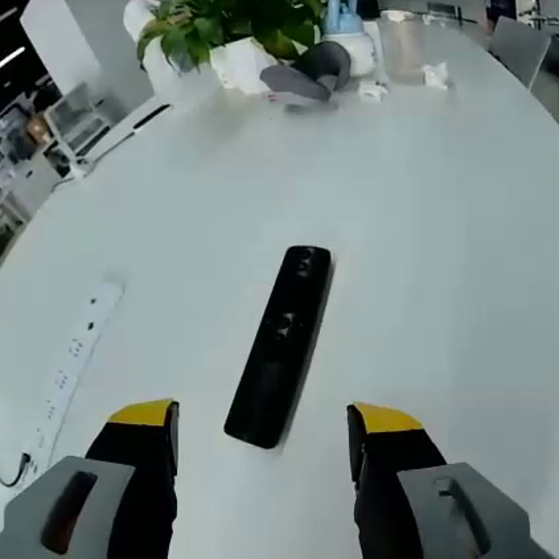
the black remote control width, estimated:
1.6in.
estimated depth of the black remote control:
7.3in.
the white power strip distance from lens:
9.6in.
the white worktop observed depth:
6.9in.
